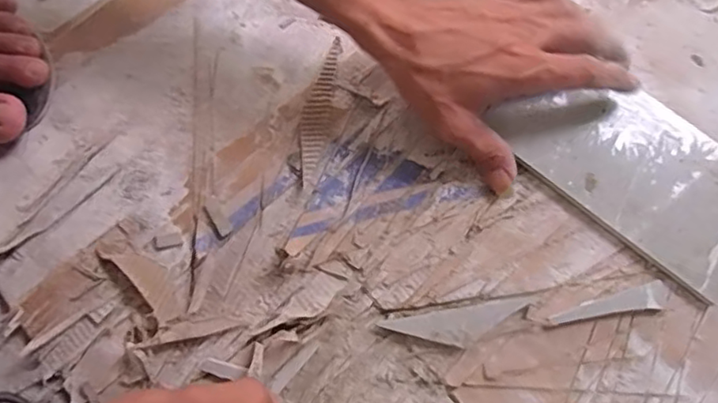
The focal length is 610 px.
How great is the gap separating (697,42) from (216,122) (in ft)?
1.22

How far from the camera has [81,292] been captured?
409 millimetres

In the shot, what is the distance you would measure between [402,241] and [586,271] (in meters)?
0.13

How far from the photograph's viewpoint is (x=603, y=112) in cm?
44.4

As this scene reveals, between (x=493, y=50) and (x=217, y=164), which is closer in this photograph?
(x=493, y=50)

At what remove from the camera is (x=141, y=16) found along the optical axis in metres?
0.47

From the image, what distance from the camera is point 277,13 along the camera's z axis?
474 mm

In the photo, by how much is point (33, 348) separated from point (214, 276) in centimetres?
12.3

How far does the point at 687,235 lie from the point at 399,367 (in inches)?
8.51

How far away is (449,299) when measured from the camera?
0.41m

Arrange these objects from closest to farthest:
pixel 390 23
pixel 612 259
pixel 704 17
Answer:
pixel 390 23 → pixel 612 259 → pixel 704 17

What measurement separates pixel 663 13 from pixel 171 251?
16.44 inches

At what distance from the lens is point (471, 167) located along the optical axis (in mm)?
440

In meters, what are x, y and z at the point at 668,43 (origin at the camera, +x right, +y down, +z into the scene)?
(0.239, -0.122, 0.470)

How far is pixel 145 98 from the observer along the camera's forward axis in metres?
0.45

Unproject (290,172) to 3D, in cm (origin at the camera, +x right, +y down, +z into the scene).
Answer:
(-4.9, -2.1, 43.5)

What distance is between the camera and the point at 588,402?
1.302ft

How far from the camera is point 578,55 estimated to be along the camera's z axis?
15.51 inches

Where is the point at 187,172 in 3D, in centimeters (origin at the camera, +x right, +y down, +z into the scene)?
(-12.3, -2.1, 43.6)

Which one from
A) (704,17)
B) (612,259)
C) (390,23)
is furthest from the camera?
(704,17)

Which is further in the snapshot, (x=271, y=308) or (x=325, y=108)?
(x=325, y=108)

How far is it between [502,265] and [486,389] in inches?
3.28
